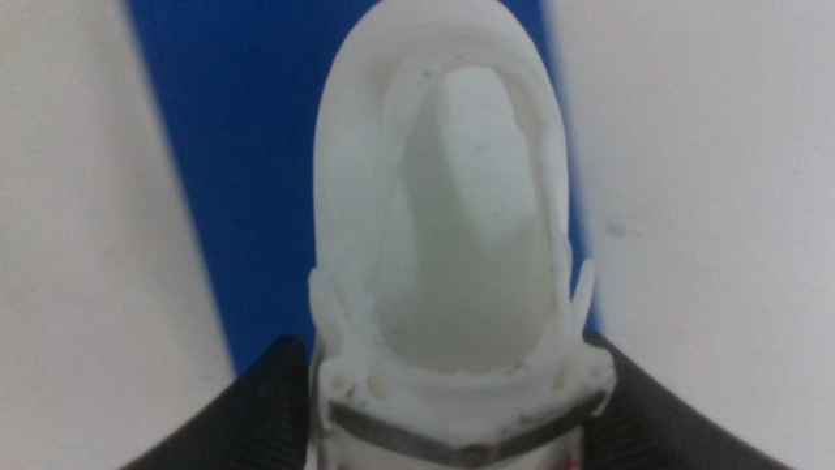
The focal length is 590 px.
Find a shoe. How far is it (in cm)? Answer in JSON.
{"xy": [462, 380], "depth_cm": 11.6}
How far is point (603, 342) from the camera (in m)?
0.113
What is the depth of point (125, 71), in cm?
14.2
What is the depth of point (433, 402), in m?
0.111
